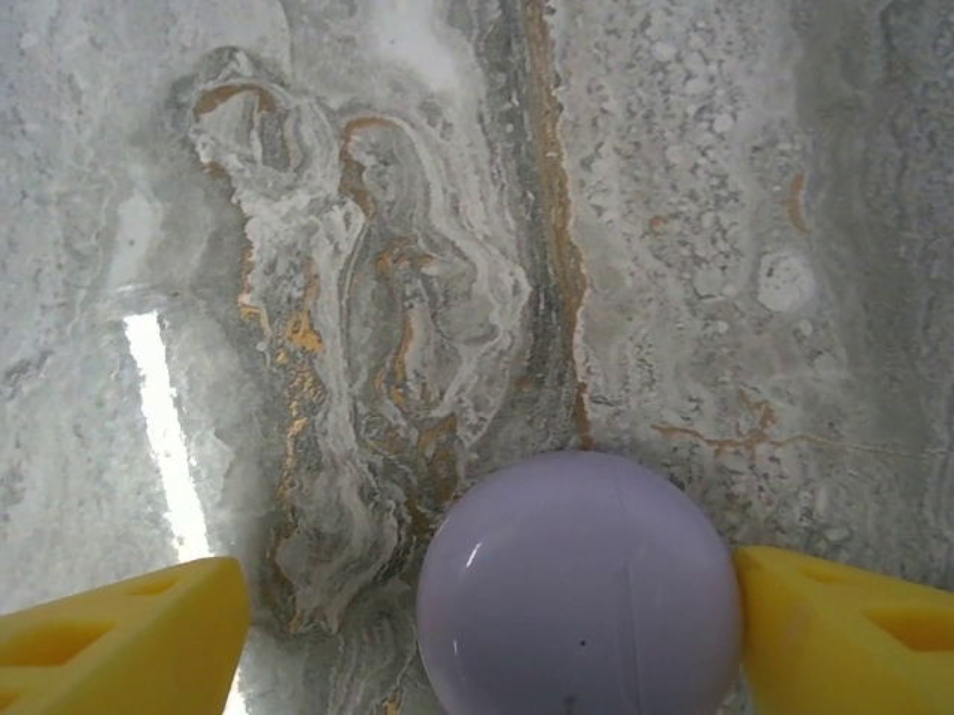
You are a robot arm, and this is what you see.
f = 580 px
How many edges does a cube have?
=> Twelve
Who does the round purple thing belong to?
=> Can't tell from the photo
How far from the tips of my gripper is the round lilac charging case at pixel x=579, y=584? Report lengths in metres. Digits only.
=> 0.019
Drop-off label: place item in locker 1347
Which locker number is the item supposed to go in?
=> 1347
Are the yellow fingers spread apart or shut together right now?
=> Open, spread apart
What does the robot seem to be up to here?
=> Apparently picking up a round lilac object
